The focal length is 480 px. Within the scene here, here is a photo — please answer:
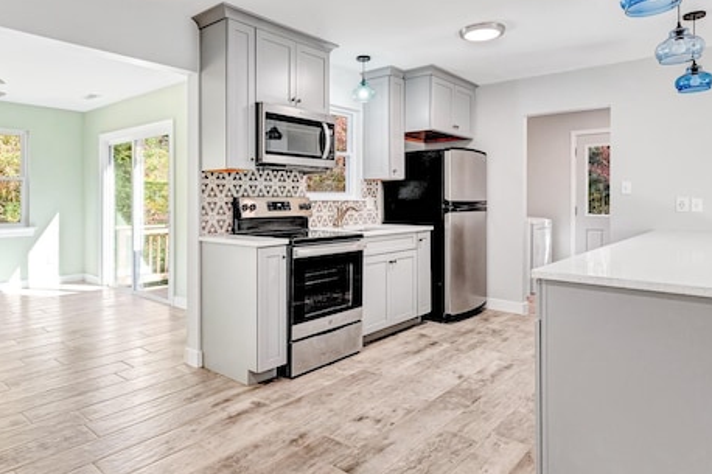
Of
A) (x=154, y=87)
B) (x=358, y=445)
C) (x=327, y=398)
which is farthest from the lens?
(x=154, y=87)

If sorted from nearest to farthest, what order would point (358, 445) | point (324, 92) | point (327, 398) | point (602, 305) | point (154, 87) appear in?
1. point (602, 305)
2. point (358, 445)
3. point (327, 398)
4. point (324, 92)
5. point (154, 87)

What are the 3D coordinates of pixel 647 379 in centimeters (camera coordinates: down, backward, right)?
(48, -172, 99)

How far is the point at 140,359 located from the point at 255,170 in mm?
1640

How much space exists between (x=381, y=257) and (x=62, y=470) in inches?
102

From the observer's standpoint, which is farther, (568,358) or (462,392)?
(462,392)

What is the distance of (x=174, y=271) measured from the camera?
17.2 ft

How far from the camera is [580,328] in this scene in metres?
1.84

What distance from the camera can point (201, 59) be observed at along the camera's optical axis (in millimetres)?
3241

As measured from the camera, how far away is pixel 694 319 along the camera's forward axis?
1.63 metres

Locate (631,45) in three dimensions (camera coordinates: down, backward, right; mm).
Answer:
(-1538, -3880, 2204)

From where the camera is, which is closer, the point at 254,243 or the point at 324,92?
the point at 254,243

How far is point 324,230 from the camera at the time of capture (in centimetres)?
403

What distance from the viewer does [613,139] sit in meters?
4.39

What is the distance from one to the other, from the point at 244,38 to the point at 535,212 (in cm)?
517

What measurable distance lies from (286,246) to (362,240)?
82 cm

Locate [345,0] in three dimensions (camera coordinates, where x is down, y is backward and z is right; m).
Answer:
(-1.49, -2.94, -0.07)

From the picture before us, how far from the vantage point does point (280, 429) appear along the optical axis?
250 cm

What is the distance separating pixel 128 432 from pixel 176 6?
255 cm

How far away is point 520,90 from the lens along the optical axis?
4.91 metres

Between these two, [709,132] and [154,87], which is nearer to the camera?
[709,132]

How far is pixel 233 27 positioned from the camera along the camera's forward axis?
306 cm

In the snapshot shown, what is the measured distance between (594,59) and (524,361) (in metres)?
2.70
